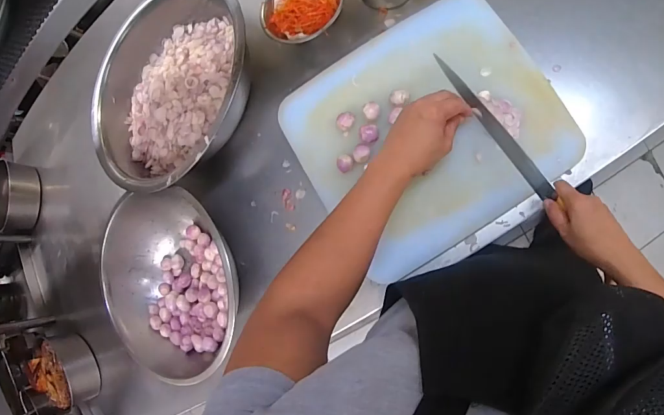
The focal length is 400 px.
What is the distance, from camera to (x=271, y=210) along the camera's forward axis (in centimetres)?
66.7

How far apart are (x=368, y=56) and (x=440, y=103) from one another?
19.8 centimetres

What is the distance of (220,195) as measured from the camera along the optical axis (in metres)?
0.706

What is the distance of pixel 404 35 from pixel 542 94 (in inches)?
9.34

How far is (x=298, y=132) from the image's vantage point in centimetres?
61.8

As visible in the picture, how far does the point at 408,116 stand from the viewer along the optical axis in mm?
480

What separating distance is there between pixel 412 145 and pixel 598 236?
24.5 cm

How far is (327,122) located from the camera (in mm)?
602

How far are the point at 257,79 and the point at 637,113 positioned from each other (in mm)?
659

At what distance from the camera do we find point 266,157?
68.5 cm

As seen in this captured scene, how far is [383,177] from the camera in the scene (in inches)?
18.12

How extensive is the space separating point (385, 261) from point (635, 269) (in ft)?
1.141

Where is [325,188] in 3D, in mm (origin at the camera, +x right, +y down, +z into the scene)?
(-10, -28, 597)

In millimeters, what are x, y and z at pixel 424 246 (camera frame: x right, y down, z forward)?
(134, 57, 572)

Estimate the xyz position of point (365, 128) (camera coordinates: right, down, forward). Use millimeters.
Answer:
(46, -113, 567)

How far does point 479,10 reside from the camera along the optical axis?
1.810ft

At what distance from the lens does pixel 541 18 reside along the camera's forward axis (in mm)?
542
